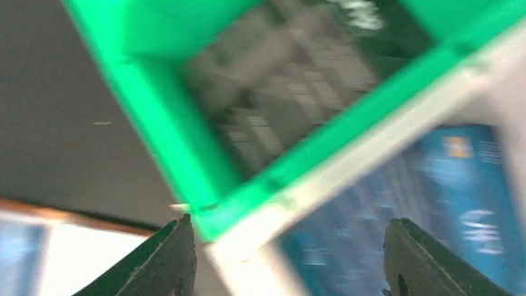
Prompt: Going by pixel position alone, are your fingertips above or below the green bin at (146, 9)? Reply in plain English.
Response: In the camera image, the fingertips are below the green bin at (146, 9).

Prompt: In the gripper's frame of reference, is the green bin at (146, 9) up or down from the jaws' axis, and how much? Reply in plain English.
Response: For the arm to point straight at the green bin, its up/down shift in the gripper's own frame is 41 millimeters up.

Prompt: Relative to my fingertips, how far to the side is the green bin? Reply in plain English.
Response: I need to move sideways to line up with the green bin, and the move is 70 millimeters to the left.

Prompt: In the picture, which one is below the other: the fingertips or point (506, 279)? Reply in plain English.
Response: Point (506, 279) appears below the fingertips in the picture.

